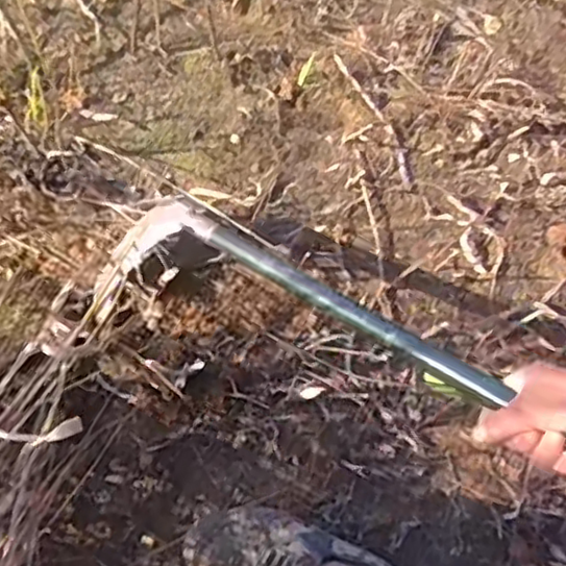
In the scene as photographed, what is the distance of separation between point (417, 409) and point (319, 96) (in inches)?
18.42

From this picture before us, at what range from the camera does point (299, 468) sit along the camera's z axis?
2.735 ft

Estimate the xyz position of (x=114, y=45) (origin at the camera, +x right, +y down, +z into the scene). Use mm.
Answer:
(-252, -355, 1032)

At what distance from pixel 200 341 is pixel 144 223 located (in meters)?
0.162

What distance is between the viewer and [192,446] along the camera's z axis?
846 mm

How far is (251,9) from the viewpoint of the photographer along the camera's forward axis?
104.8 centimetres

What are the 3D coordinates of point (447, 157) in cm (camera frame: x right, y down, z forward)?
(23.5, -17.9, 97.4)

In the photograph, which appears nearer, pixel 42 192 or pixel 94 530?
pixel 94 530

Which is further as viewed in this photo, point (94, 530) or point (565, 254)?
point (565, 254)

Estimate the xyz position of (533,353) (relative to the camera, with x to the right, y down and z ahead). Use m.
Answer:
(0.325, 0.091, 0.894)

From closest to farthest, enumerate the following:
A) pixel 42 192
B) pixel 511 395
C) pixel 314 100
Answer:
pixel 511 395, pixel 42 192, pixel 314 100

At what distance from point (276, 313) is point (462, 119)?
0.396 metres

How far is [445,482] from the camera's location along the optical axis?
0.842 meters

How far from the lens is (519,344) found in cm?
90.8

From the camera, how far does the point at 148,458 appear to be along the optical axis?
820 mm

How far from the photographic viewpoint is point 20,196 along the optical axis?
0.903 m

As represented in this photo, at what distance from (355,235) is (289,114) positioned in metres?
0.207

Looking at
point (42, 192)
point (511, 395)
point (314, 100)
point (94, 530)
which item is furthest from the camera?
point (314, 100)

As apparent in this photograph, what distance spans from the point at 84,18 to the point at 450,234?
2.102 ft

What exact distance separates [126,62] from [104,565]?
0.673 metres

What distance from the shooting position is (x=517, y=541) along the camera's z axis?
2.672ft

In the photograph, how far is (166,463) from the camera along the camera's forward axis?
0.825m

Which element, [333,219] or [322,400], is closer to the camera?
[322,400]
